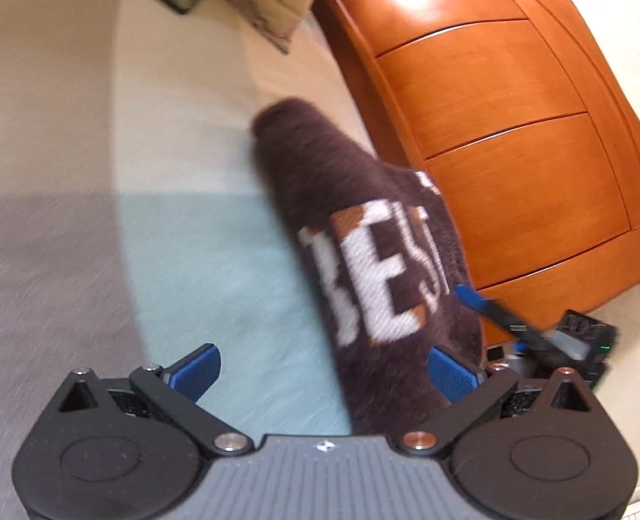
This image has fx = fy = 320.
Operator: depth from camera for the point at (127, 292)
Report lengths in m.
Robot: 0.156 m
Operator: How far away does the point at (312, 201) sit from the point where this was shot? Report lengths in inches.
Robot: 9.7 in
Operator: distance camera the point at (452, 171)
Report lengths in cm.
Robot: 52.9 cm
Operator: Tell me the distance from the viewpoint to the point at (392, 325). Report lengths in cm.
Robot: 24.0 cm
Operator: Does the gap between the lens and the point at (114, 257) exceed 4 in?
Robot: yes
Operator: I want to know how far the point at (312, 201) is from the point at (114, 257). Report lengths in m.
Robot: 0.150 m
